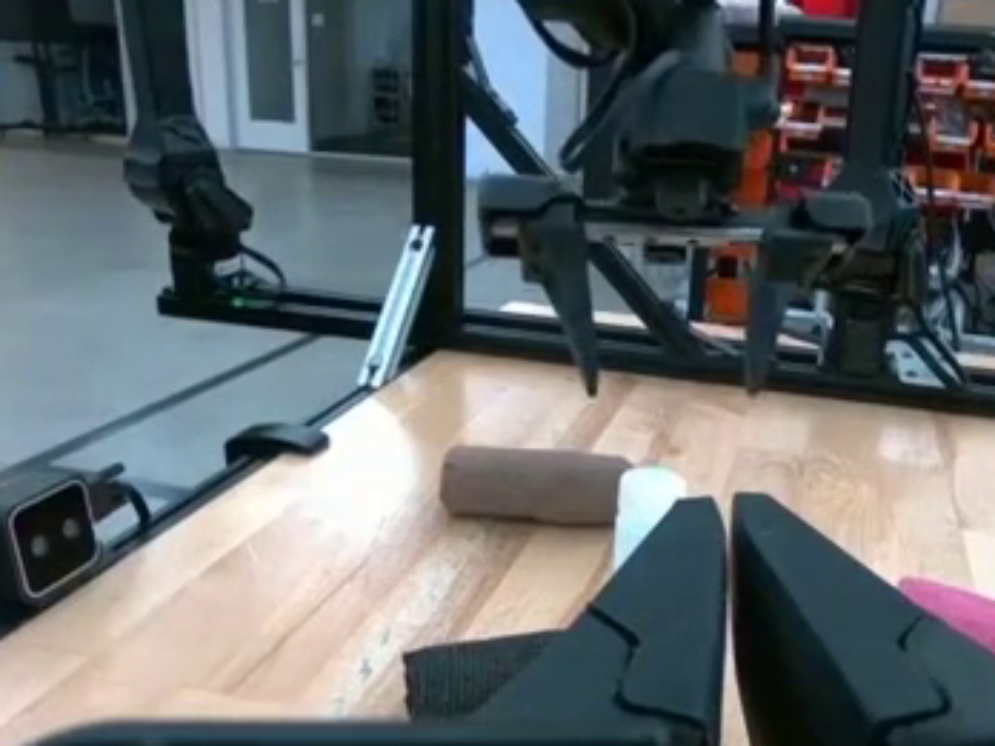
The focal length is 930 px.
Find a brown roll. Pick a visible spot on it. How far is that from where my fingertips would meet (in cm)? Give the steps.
Where the fingertips would meet: at (719, 530), depth ≈ 10.9 cm
Brown roll: at (501, 481), depth ≈ 51.2 cm
Ahead = object depth − fingertip depth = 51.2 − 10.9 = 40.3 cm
Right of the fingertips ≈ -8.1 cm
Down from the fingertips ≈ 4.2 cm
Total distance = √(ahead² + right² + down²) = √(40.3² + (-8.1)² + 4.2²) = 41.3 cm
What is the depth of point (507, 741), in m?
0.035
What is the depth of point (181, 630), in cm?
40.9
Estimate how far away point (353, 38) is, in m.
4.738
